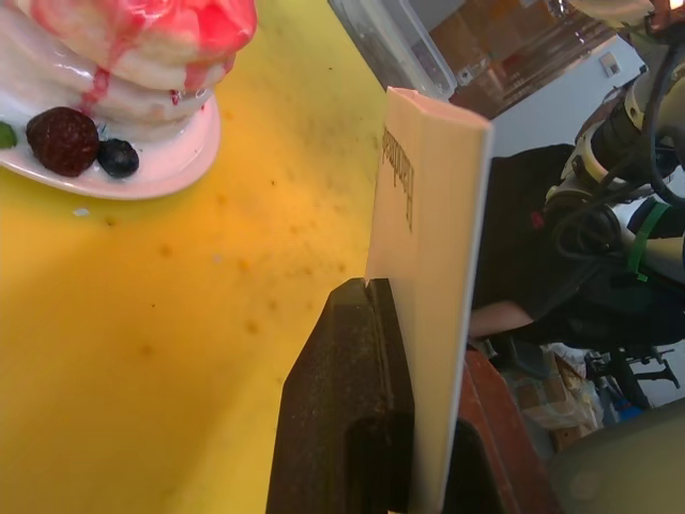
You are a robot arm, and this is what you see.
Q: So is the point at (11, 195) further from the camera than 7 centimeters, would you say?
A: Yes.
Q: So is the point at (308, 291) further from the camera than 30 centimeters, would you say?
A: No.
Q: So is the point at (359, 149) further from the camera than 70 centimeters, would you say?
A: No.
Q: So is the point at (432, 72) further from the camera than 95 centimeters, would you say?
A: No.
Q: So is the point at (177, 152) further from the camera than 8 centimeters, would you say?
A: Yes.
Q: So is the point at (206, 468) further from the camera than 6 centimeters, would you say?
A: Yes.
